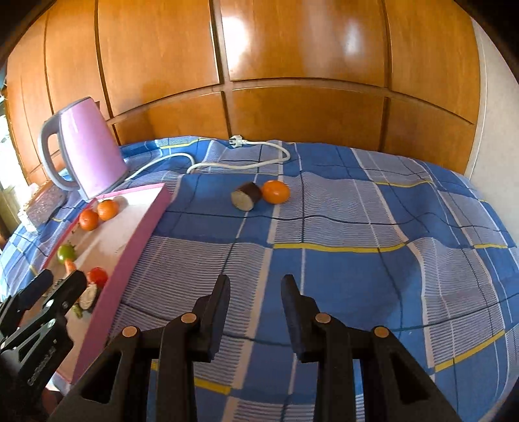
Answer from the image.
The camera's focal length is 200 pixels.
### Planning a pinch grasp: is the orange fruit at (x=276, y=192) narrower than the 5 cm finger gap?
yes

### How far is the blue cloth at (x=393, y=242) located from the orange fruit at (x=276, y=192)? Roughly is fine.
17 cm

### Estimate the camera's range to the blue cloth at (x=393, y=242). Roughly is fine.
21 cm

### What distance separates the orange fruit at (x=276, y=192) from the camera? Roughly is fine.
27 cm

